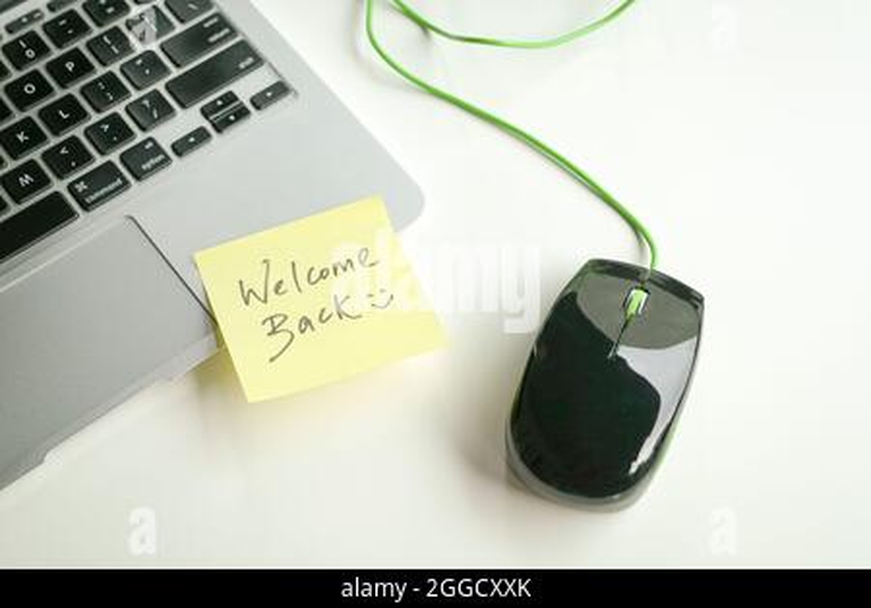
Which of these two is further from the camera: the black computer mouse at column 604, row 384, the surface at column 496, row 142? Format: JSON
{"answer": "surface at column 496, row 142"}
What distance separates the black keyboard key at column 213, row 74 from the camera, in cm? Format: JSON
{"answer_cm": 56.8}
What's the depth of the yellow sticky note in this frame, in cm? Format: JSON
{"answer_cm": 54.6}
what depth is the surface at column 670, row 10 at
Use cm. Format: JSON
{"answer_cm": 63.9}
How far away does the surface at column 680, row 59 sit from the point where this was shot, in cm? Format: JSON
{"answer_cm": 62.8}
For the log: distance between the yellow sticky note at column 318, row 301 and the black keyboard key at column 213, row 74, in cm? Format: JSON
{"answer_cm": 10.1}
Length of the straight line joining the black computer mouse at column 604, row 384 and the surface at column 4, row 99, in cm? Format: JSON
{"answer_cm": 25.2}
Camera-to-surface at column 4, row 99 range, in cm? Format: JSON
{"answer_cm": 55.3}
